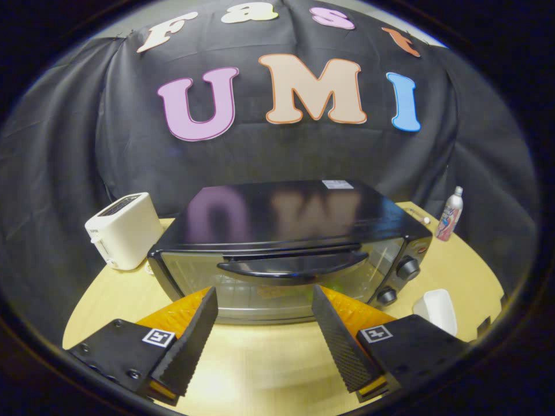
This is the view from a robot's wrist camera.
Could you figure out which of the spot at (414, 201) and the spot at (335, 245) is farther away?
The spot at (414, 201).
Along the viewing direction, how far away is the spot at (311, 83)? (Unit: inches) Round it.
Approximately 19 inches.
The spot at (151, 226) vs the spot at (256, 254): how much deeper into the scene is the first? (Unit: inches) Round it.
Approximately 11 inches.
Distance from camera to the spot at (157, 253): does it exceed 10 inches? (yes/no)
No.
